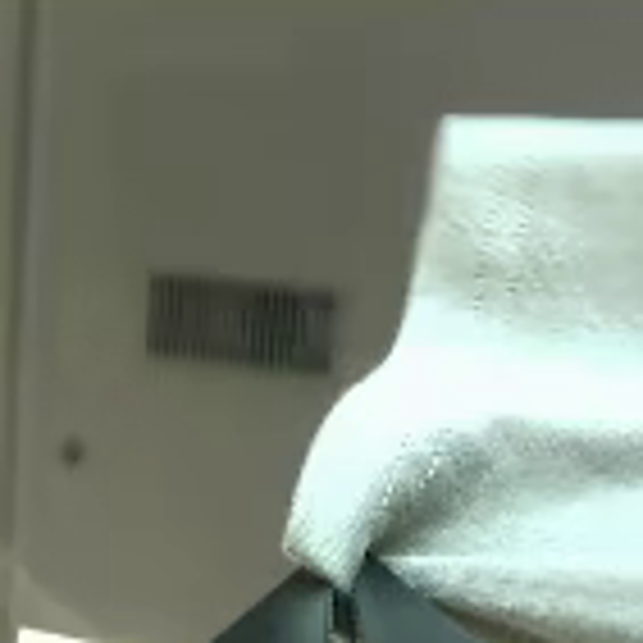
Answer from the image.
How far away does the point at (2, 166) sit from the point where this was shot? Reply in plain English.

Depth: 30.6cm.

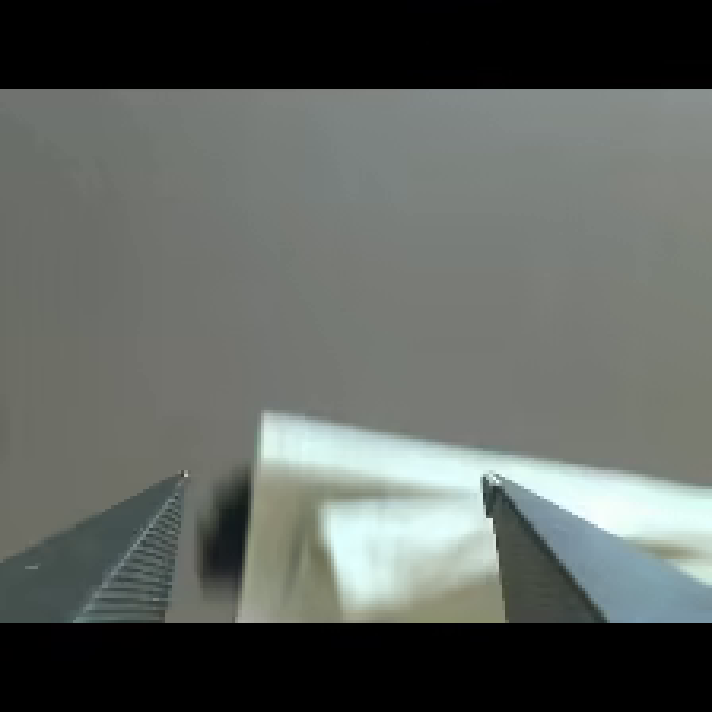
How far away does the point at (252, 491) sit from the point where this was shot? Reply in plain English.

Depth: 34.2cm.

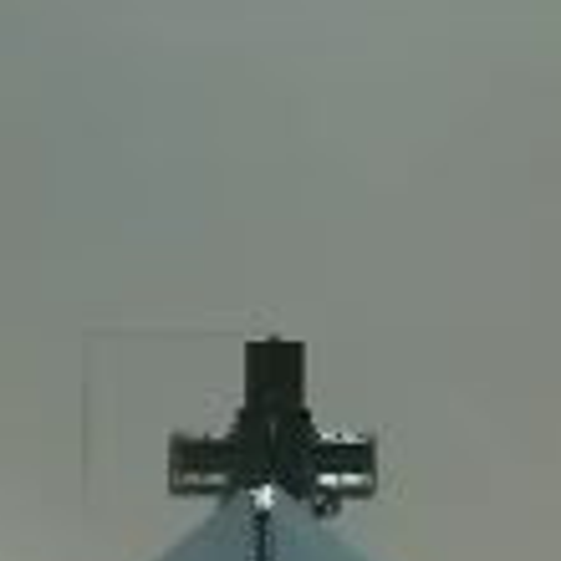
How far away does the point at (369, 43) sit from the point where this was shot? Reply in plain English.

Depth: 46.4cm.

